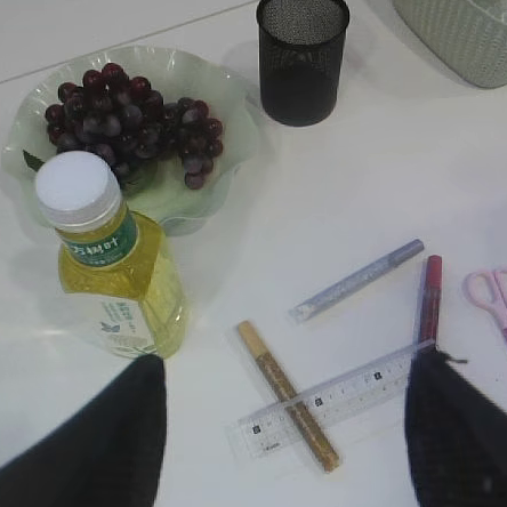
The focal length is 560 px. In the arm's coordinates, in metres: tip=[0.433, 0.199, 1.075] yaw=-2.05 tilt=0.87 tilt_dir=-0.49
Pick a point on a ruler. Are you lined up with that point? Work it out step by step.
Ruler: pixel (367, 388)
Where the gripper would land if it went straight down: (273, 503)
Error right in the picture ≈ 0.072 m
Error up in the picture ≈ 0.081 m
Picture right, in the arm's axes = (cos(yaw), sin(yaw)) = (cos(-2.05), sin(-2.05)) = (-0.461, -0.887)
Picture up, in the arm's axes = (-sin(yaw), cos(yaw)) = (0.887, -0.461)
Move = error right × picture right + error up × picture up = 0.072 × (-0.461, -0.887) + 0.081 × (0.887, -0.461) = (0.039, -0.101) m
Goal = tip + move = (0.433, 0.199) + (0.039, -0.101) = (0.472, 0.098) m
Length of the move = √(0.039² + (-0.101)²) = 0.108 m
Lined up (within 0.02 m)? 0.108 ≥ 0.02, so no
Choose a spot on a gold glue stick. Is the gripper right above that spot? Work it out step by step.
Gold glue stick: pixel (287, 393)
Where the gripper would land if it went straight down: (273, 503)
Error right in the picture ≈ 0.010 m
Error up in the picture ≈ 0.076 m
Picture right, in the arm's axes = (cos(yaw), sin(yaw)) = (cos(-2.05), sin(-2.05)) = (-0.461, -0.887)
Picture up, in the arm's axes = (-sin(yaw), cos(yaw)) = (0.887, -0.461)
Move = error right × picture right + error up × picture up = 0.010 × (-0.461, -0.887) + 0.076 × (0.887, -0.461) = (0.063, -0.044) m
Goal = tip + move = (0.433, 0.199) + (0.063, -0.044) = (0.496, 0.155) m
Length of the move = √(0.063² + (-0.044)²) = 0.077 m
Lined up (within 0.02 m)? 0.077 ≥ 0.02, so no
